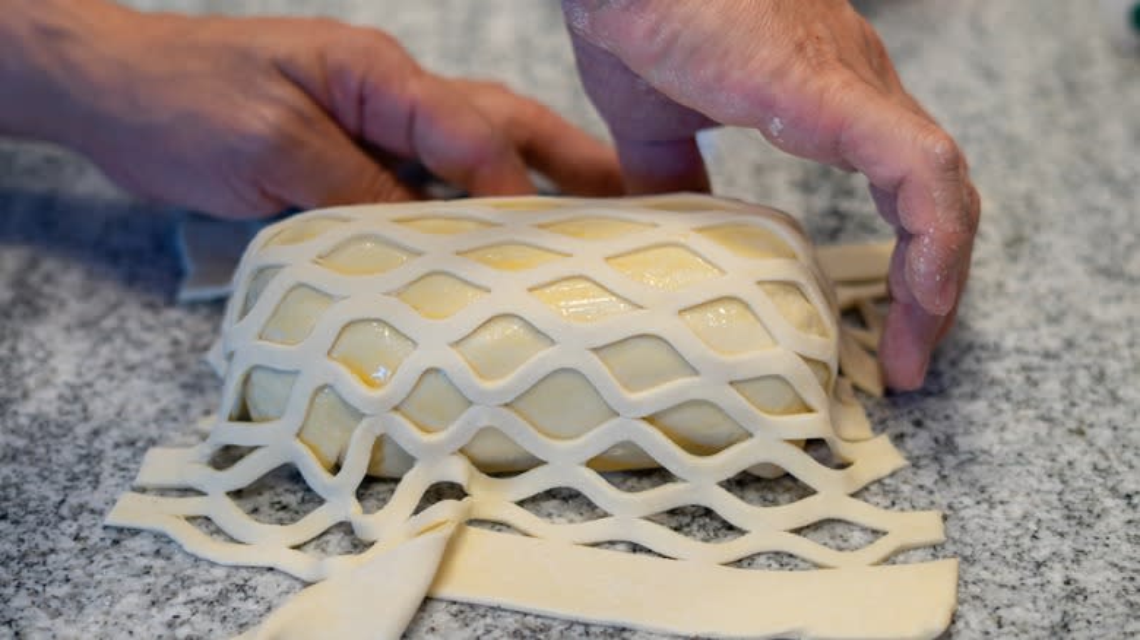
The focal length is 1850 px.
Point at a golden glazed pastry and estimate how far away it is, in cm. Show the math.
Pixel: (553, 288)
Endpoints: (228, 319), (833, 319)
Apparent size = 833 - 228 = 605 px
Actual size: about 20.5 cm
Distance from the camera = focal length * actual size / apparent size = 1850 * 20.5 / 605 = 62.7 cm
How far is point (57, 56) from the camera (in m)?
0.750
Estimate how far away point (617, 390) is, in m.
0.614
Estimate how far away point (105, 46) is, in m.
0.749
